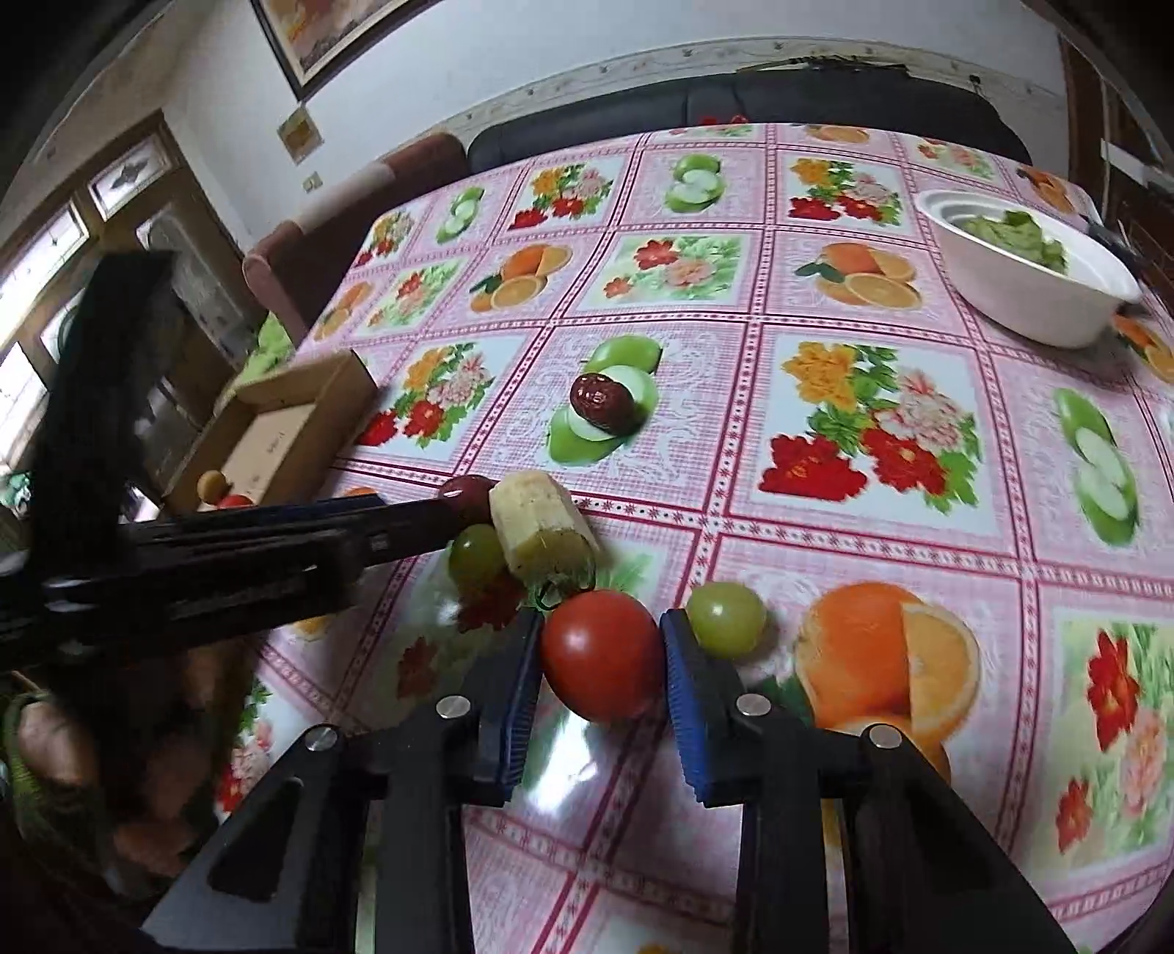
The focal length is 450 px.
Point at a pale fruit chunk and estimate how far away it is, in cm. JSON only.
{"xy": [548, 541], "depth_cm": 14.4}
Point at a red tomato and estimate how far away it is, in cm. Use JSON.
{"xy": [601, 641], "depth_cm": 10.4}
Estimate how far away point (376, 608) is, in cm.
18.0
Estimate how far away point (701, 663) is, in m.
0.090
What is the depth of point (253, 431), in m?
0.331
